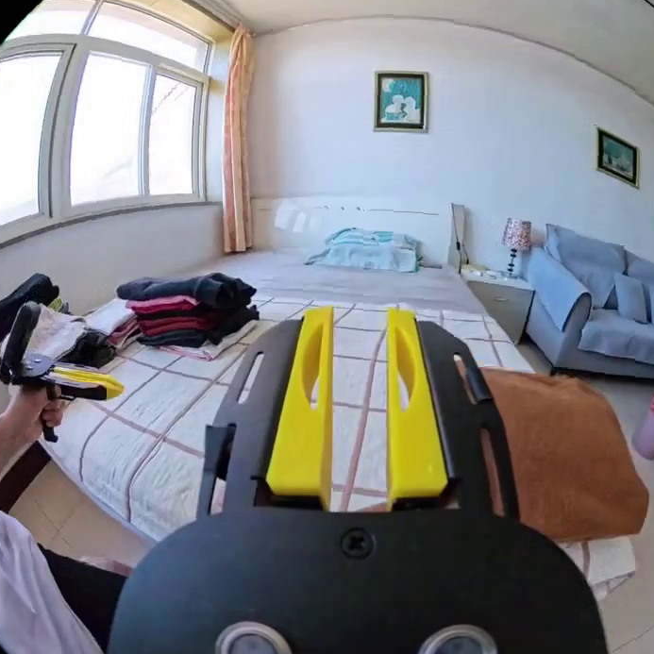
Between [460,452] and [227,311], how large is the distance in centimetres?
77.9

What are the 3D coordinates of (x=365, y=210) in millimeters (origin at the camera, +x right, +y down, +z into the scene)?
(308, -996, 2143)

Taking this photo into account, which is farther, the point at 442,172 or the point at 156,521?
the point at 442,172

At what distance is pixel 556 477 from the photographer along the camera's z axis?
0.646 feet

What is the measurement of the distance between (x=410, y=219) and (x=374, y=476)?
83.98 inches

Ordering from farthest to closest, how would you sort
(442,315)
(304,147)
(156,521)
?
(304,147) → (442,315) → (156,521)

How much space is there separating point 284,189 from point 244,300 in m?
1.85

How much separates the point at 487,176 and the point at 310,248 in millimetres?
1652

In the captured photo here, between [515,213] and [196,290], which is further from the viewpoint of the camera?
[515,213]

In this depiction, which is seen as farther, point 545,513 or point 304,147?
point 304,147

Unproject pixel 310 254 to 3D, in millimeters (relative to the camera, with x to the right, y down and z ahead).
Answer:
(-146, -591, 2134)

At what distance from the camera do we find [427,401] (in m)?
0.07

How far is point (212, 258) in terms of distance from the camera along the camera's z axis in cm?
214.4

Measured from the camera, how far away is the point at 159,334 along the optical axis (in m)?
0.73

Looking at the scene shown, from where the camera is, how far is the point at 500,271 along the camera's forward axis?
1.95 m

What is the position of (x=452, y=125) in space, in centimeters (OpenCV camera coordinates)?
(97.7, -171.9, 170.3)

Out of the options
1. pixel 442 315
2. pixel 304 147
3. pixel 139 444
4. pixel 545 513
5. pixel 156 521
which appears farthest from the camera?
pixel 304 147

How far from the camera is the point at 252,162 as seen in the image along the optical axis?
7.359 feet

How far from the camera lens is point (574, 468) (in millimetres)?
196

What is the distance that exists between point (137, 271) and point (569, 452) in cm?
203.6

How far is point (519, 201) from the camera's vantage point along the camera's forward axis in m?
1.73

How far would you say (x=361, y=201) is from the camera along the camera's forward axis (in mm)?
2130

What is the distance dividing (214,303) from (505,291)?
77.40 inches
